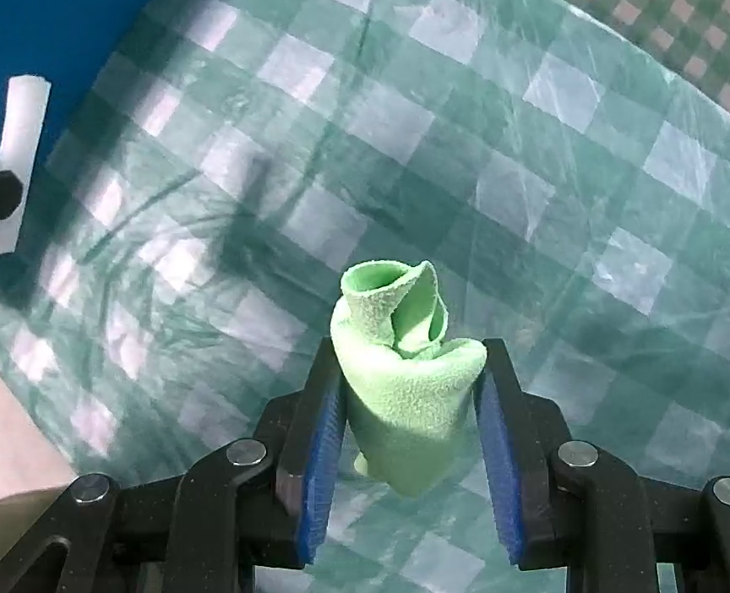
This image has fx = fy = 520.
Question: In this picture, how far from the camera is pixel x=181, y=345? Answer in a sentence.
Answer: In this image, the depth of pixel x=181, y=345 is roughly 26.8 centimetres.

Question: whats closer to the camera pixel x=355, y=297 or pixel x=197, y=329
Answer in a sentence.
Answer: Looking at pixel x=355, y=297 and pixel x=197, y=329, what sits nearer the lens is pixel x=355, y=297.

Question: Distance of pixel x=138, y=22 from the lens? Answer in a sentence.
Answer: The image puts pixel x=138, y=22 at a depth of 27.6 centimetres.

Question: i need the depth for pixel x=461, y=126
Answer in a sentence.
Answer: The camera's distance to pixel x=461, y=126 comes out to 23.8 centimetres.

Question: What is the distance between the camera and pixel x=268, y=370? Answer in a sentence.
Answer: The distance from the camera to pixel x=268, y=370 is 25.8 centimetres.

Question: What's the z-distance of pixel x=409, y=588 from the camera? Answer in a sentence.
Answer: The camera sees pixel x=409, y=588 at a depth of 24.4 centimetres.

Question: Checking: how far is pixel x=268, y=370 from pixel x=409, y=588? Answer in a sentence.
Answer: Measured point to point, pixel x=268, y=370 and pixel x=409, y=588 are 13.7 centimetres apart.

